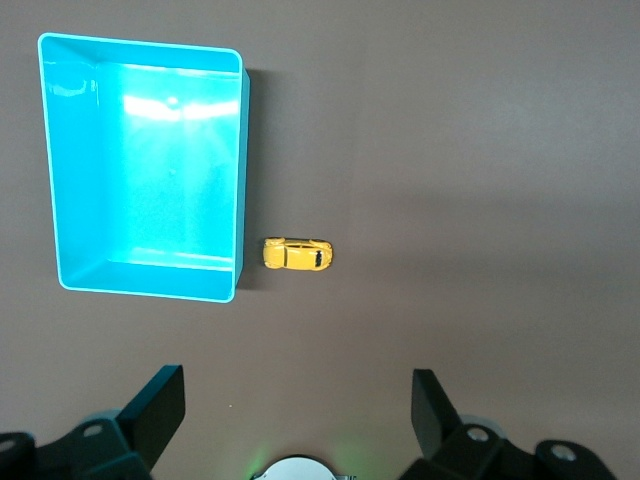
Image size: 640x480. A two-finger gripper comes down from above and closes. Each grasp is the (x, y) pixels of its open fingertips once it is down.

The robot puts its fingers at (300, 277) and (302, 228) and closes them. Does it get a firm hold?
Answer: Yes

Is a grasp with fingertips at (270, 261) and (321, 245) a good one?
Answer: No

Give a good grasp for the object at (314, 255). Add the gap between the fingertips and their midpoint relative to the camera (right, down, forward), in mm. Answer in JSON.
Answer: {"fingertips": [[298, 234], [298, 271]], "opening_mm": 59, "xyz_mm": [-38, 14, 607]}

